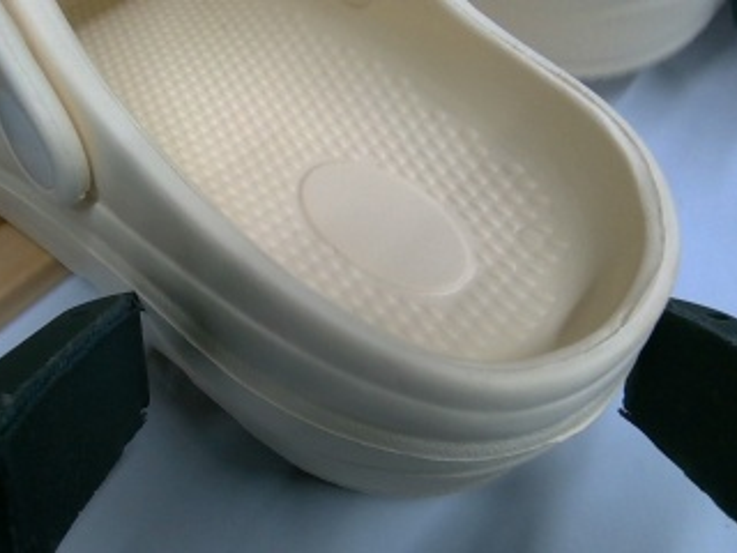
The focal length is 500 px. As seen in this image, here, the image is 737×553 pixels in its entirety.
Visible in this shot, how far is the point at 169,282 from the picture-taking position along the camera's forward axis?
0.08 m

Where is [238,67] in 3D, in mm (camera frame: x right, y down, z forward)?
(-38, -61, 143)

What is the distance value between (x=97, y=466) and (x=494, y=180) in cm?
10.1

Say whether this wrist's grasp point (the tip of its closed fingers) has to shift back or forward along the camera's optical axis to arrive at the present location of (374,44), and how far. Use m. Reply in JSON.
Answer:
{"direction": "forward", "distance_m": 0.026}

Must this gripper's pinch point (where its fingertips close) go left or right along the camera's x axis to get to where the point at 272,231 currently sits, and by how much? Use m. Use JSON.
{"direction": "left", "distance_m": 0.026}

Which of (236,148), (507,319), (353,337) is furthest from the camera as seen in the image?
(236,148)

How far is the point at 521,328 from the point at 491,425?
36mm

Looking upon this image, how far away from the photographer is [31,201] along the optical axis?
0.305 ft

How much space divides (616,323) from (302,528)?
0.08 m

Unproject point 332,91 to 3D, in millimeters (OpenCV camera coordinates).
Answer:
(-10, -53, 141)

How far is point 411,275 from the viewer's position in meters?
0.11

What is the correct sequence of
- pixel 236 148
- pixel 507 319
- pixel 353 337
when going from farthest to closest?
pixel 236 148 > pixel 507 319 > pixel 353 337

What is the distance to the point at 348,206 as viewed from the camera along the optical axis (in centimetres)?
12.4

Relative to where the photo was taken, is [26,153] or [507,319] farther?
[507,319]

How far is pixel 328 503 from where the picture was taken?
0.364ft

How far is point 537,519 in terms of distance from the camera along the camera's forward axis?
113mm

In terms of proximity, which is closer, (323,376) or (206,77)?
(323,376)

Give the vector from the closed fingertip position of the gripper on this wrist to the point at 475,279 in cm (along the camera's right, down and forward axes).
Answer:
(2.0, -0.7, -0.4)

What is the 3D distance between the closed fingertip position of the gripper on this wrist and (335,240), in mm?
20

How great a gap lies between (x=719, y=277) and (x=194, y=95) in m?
0.16

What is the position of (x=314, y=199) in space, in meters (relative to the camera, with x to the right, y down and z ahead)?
(-0.014, -0.019, 0.123)

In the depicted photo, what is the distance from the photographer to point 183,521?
0.11 m

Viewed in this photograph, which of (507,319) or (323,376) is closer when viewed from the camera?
(323,376)

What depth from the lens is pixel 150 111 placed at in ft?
0.43

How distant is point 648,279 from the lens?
0.263ft

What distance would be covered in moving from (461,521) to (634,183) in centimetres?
7.9

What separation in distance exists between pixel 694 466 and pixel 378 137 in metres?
0.10
